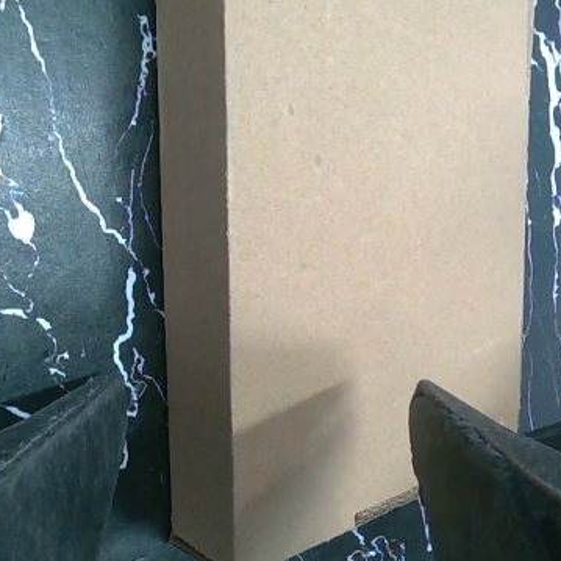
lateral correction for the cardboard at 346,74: 2.0 cm right.
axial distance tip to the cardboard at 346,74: 6.2 cm.
